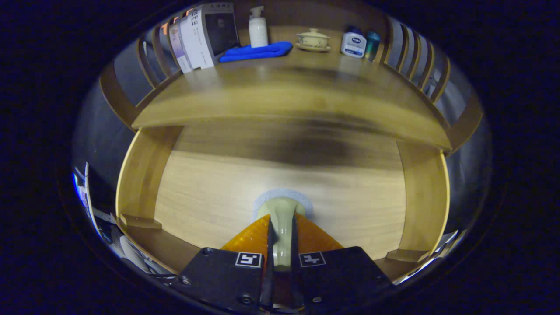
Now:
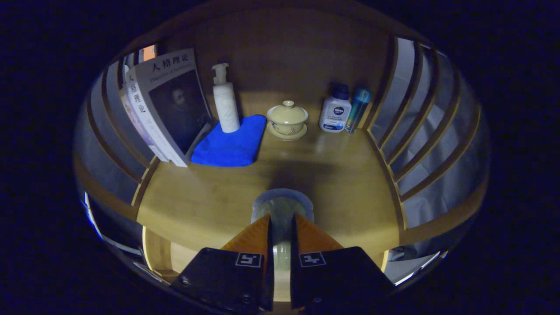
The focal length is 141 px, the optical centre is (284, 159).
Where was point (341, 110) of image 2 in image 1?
[358, 40]
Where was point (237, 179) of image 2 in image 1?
[269, 63]
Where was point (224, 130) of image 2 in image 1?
[253, 46]
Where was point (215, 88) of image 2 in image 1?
[251, 20]
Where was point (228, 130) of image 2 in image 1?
[257, 45]
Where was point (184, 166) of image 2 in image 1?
[211, 66]
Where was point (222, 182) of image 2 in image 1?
[253, 65]
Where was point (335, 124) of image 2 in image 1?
[355, 50]
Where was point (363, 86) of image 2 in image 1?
[373, 31]
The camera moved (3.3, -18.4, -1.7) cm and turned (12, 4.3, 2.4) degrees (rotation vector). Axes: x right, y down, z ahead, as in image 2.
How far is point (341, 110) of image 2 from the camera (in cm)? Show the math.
In image 1: (358, 40)
Lens distortion: too large to triangulate
Estimated depth ≈ 26.2 cm
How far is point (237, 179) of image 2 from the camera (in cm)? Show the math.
In image 1: (269, 63)
Lens distortion: too large to triangulate
Estimated depth ≈ 23.5 cm
